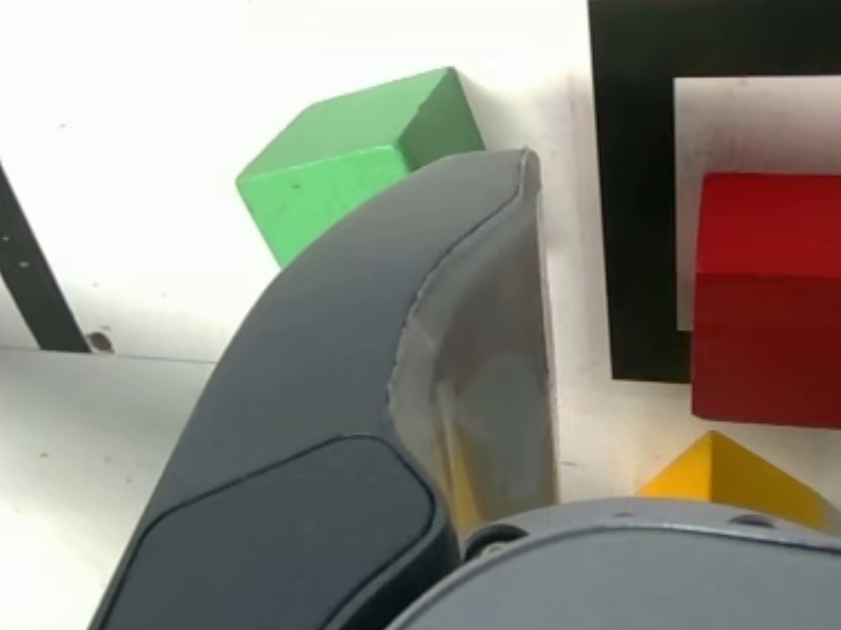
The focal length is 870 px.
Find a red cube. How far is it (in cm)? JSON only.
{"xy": [804, 271], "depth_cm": 16.6}
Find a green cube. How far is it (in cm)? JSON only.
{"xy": [349, 147], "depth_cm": 17.4}
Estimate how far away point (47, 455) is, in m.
0.316
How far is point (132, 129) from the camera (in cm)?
22.8
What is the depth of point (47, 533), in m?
0.346
